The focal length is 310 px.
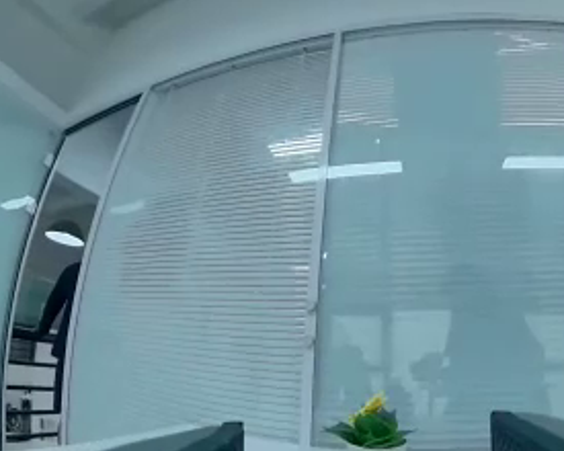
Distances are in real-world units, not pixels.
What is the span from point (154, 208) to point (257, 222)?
1.734 ft

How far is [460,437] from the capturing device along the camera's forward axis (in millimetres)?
551

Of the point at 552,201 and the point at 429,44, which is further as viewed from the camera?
the point at 429,44

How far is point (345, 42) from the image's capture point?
1.253 meters

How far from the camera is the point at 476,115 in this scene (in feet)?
2.801

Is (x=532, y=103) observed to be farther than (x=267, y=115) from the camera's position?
No

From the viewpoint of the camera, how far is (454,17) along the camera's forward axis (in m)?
1.056

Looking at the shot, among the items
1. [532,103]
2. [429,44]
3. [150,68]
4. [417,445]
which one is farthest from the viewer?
[150,68]

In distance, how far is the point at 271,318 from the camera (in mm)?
893

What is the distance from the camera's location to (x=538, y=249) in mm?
626

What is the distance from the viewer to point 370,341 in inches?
29.22

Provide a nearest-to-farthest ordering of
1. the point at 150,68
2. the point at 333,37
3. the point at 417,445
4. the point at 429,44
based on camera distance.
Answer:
the point at 417,445 < the point at 429,44 < the point at 333,37 < the point at 150,68

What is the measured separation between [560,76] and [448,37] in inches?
18.54

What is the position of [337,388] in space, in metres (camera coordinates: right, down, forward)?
(0.130, 0.427, 0.734)

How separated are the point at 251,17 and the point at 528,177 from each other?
1652mm

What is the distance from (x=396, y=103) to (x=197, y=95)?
1003mm

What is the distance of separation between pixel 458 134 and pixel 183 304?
1070 mm

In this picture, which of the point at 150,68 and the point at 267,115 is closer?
the point at 267,115

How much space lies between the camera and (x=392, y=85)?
1045 millimetres

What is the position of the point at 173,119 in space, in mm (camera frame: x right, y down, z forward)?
(-547, -521, 1543)

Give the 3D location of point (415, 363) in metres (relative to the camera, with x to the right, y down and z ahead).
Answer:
(0.321, 0.347, 0.669)

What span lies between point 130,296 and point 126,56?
74.89 inches

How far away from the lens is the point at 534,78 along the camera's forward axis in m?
0.816
